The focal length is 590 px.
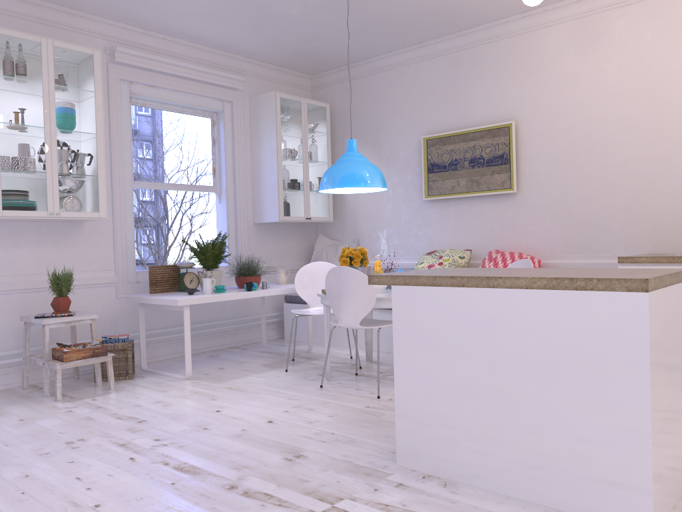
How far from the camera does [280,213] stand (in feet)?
19.5

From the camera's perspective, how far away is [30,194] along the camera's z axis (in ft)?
13.7

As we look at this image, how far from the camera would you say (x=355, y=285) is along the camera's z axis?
3.83m

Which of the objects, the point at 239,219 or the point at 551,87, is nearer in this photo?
the point at 551,87

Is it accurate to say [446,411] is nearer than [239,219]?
Yes

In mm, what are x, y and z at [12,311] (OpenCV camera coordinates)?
(-2469, 413, 4437)

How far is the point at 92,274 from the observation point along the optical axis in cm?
490

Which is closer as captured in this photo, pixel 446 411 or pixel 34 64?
pixel 446 411

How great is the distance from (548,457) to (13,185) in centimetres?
379

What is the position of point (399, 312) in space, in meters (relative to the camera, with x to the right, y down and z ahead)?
(0.25, 0.25, 2.58)

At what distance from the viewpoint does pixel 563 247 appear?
501 centimetres

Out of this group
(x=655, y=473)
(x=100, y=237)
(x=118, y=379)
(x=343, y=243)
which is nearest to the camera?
(x=655, y=473)

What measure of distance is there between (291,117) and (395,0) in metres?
1.76

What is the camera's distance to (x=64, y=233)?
474cm

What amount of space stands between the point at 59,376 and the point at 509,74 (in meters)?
4.36

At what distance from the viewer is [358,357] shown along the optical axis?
4.68 m

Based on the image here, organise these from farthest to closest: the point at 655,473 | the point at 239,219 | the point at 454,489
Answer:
1. the point at 239,219
2. the point at 454,489
3. the point at 655,473

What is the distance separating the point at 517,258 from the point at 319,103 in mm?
2783

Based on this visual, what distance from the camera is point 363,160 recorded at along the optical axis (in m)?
4.60

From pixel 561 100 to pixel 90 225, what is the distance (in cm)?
407

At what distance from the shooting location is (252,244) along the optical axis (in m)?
6.19

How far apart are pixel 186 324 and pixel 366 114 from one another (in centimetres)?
314

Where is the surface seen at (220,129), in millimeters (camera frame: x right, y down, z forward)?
(-1231, -1285, 6015)
